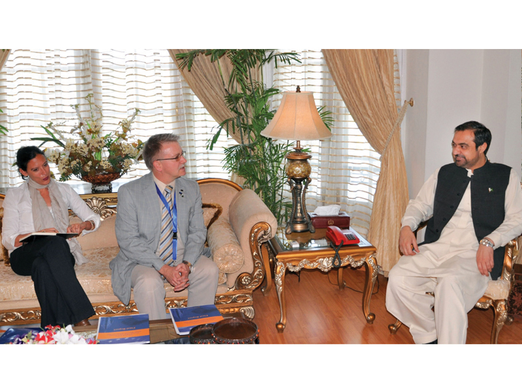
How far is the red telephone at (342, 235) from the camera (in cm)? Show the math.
Edges: (325, 232), (359, 242)
True size across the line of sight: about 23.4 cm
Size in the image = sqrt((359 - 325)^2 + (242 - 232)^2) = 35 px
Focal length: about 460 px
Depth = focal length * true size / size in the image = 460 * 23.4 / 35 = 307.5 cm
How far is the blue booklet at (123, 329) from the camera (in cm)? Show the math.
Edges: (97, 329), (149, 328)
True size across the line of sight: about 22.3 cm
Size in the image = sqrt((149 - 97)^2 + (329 - 328)^2) = 52 px
Depth = focal length * true size / size in the image = 460 * 22.3 / 52 = 197.3 cm
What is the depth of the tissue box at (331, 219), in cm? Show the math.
Edges: (310, 219), (350, 219)
True size across the line of sight: about 28.7 cm
Size in the image = 350 - 310 = 40 px
Depth = focal length * true size / size in the image = 460 * 28.7 / 40 = 330.1 cm
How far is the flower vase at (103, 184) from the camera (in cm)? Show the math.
Edges: (81, 178), (120, 175)
True size across the line of sight: about 28.8 cm
Size in the image = sqrt((120 - 81)^2 + (178 - 175)^2) = 39 px
Depth = focal length * true size / size in the image = 460 * 28.8 / 39 = 339.7 cm
